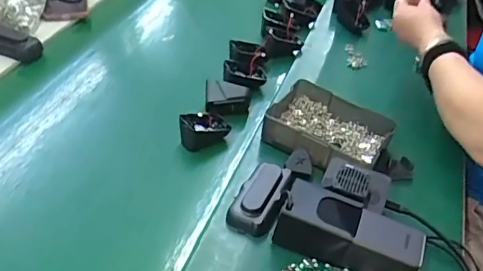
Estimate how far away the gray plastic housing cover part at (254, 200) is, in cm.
55.4
